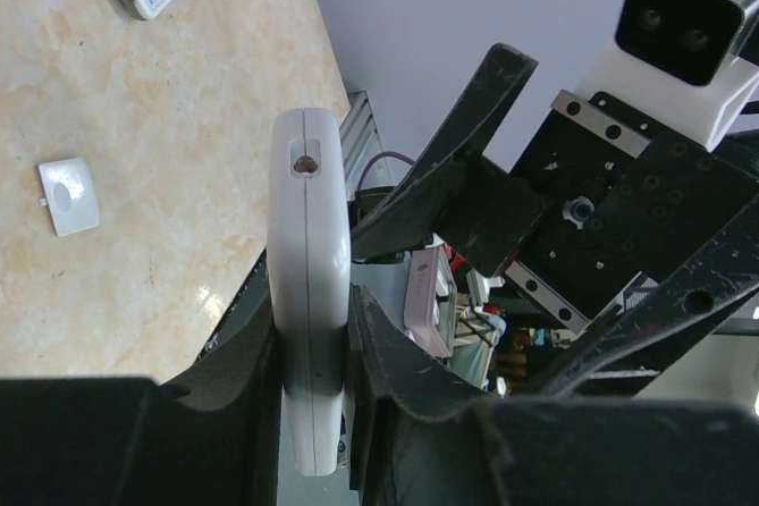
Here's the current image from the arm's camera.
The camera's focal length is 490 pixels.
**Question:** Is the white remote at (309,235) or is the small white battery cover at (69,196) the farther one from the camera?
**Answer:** the small white battery cover

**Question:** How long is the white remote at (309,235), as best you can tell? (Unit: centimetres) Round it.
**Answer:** about 10 centimetres

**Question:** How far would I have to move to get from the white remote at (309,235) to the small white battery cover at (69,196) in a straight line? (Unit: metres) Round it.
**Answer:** about 0.29 metres

